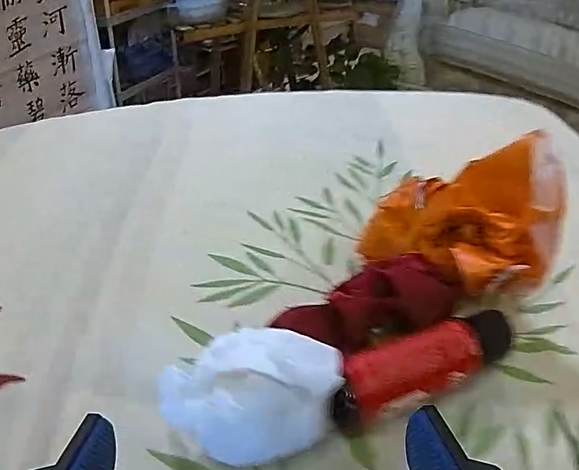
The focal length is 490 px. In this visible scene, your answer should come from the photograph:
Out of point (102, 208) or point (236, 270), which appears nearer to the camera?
point (236, 270)

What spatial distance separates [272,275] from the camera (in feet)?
0.686

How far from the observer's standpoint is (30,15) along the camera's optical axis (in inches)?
34.13

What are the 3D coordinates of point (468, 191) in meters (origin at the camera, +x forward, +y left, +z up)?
(0.176, -0.068, 0.018)

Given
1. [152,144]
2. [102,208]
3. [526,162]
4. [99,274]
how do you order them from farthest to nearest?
[152,144], [102,208], [99,274], [526,162]

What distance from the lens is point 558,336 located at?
179mm

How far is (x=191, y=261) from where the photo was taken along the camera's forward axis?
0.714 feet

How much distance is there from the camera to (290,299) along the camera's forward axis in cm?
19.7

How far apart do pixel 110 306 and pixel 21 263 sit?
66 mm

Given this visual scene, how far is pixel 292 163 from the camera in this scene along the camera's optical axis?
29.0 centimetres

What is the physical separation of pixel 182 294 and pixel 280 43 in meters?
1.355

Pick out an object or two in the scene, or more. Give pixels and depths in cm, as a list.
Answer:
- maroon wrapper (384, 296): 16.2 cm
- red can (419, 371): 14.2 cm
- orange wrapper (475, 225): 17.6 cm
- floral tablecloth (16, 209): 26.0 cm

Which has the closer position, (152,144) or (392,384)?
(392,384)

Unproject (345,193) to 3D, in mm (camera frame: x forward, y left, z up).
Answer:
(263, -31, 23)

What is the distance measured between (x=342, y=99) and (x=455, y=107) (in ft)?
0.300

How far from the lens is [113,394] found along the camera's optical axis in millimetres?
158

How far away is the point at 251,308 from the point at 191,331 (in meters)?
0.026

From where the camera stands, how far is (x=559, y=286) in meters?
0.203
